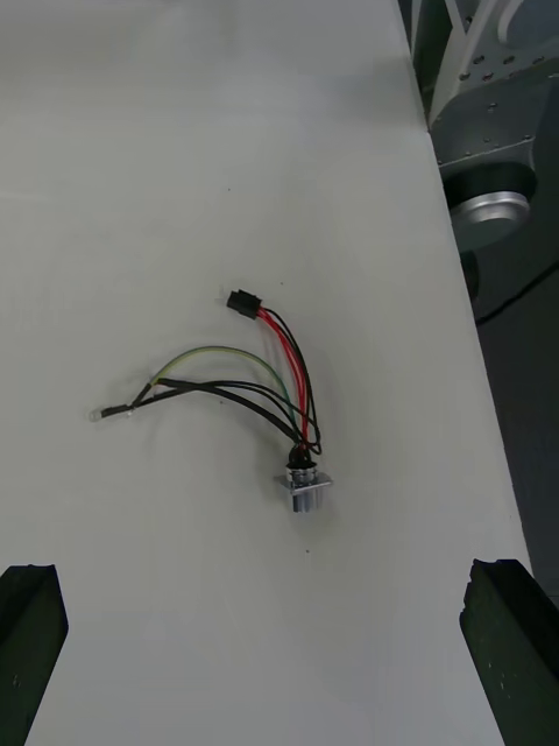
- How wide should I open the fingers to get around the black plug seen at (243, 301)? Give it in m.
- around 0.017 metres
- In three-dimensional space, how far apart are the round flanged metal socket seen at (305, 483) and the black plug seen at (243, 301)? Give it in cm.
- around 14.2 centimetres
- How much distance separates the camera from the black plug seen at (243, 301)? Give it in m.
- around 0.348 metres
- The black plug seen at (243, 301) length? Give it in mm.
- around 25 millimetres
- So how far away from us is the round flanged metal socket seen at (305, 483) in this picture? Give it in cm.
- around 30.0 centimetres
